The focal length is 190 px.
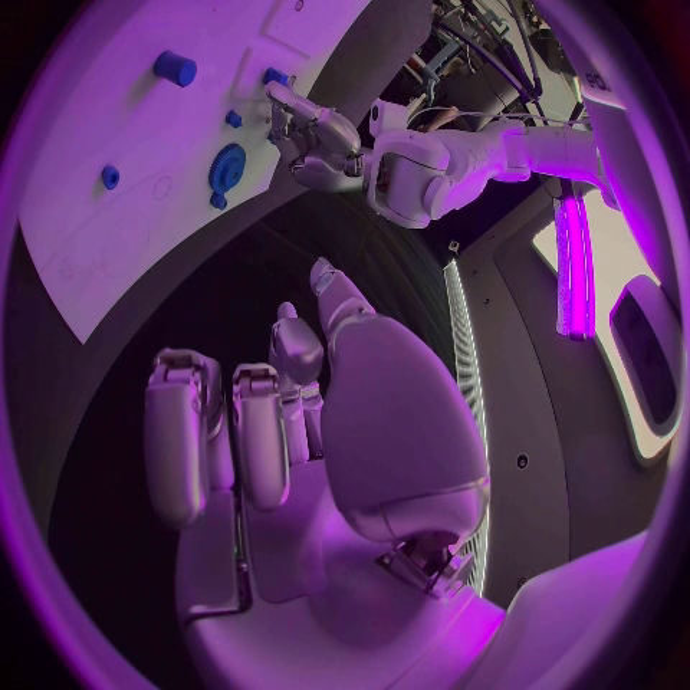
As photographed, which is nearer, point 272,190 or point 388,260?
point 272,190

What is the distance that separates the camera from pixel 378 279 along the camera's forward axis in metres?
1.275

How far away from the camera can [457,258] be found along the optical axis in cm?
239.4

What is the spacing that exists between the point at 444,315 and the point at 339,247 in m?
1.417

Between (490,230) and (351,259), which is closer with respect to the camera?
(351,259)

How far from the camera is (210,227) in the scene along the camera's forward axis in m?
0.264

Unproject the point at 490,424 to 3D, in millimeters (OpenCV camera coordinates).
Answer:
(1077, 454, 1087)

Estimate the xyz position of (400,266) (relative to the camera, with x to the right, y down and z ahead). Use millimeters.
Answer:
(530, -546, 1585)

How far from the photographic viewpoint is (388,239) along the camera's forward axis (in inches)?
64.79

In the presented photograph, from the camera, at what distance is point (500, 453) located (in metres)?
0.934

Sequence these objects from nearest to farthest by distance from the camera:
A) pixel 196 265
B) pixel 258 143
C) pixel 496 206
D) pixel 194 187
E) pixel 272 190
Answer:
pixel 194 187 → pixel 258 143 → pixel 196 265 → pixel 272 190 → pixel 496 206

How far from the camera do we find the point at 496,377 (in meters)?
1.214

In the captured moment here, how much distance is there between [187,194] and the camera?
165 millimetres

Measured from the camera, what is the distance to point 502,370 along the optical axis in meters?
1.197

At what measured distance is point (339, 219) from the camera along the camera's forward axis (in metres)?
1.227

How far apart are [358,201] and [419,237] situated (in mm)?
1245

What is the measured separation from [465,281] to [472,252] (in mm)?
475

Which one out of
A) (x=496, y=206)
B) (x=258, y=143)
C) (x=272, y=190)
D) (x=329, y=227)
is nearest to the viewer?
(x=258, y=143)

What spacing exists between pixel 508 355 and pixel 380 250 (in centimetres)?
124.5

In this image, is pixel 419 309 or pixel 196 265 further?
pixel 419 309

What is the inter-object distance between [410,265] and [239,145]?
1828 millimetres

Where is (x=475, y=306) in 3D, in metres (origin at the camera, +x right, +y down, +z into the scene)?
(1.426, -0.322, 1.733)

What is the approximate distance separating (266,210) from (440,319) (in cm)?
180.6
